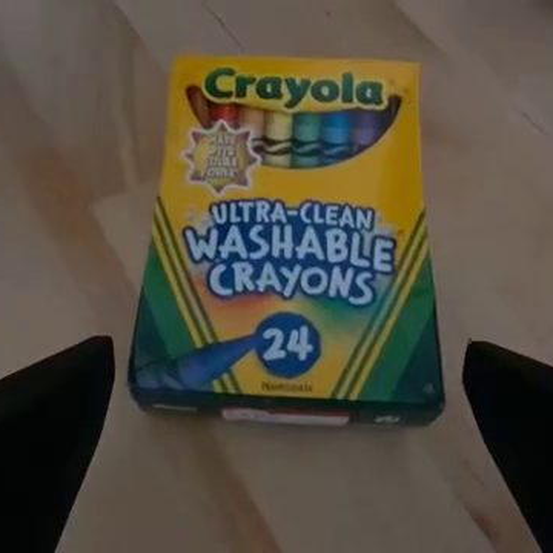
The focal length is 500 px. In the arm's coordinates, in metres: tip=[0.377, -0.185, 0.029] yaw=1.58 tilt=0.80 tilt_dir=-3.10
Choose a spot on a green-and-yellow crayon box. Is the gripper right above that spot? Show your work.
Green-and-yellow crayon box: at (286, 327)
Where the gripper would land: (299, 369)
Offset right in the picture ~ -0.003 m
Offset up in the picture ~ 0.010 m
Picture right, in the arm's axes = (cos(yaw), sin(yaw)) = (cos(1.58), sin(1.58)) = (-0.009, 1.000)
Picture up, in the arm's axes = (-sin(yaw), cos(yaw)) = (-1.000, -0.009)
Move = offset right * picture right + offset up * picture up = -0.003 * (-0.009, 1.000) + 0.010 * (-1.000, -0.009) = (-0.010, -0.003) m
New position = tip + move = (0.377, -0.185) + (-0.010, -0.003) = (0.367, -0.188) m
Distance to move = sqrt((-0.010)**2 + (-0.003)**2) = 0.010 m
Lined up (within 0.02 m)? 0.010 < 0.02, so yes
